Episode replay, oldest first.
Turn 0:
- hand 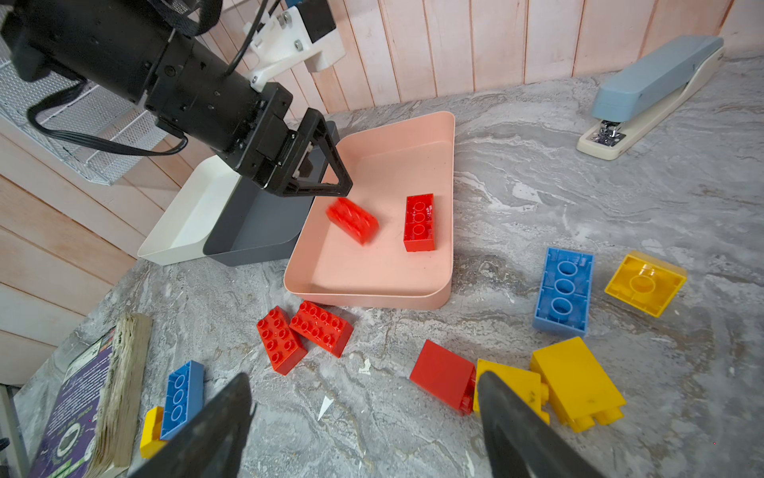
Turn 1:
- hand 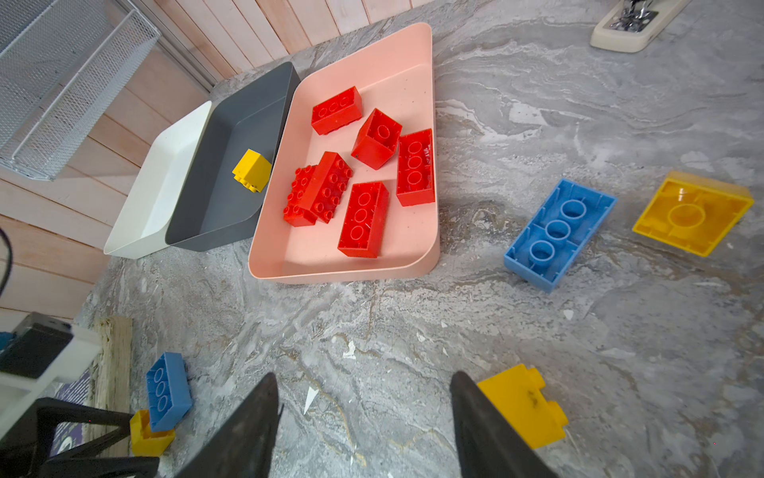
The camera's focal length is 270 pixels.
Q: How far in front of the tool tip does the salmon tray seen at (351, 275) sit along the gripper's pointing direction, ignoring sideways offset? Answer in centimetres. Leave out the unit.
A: 11.6
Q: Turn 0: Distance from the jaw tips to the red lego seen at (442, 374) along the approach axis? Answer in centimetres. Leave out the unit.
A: 7.0
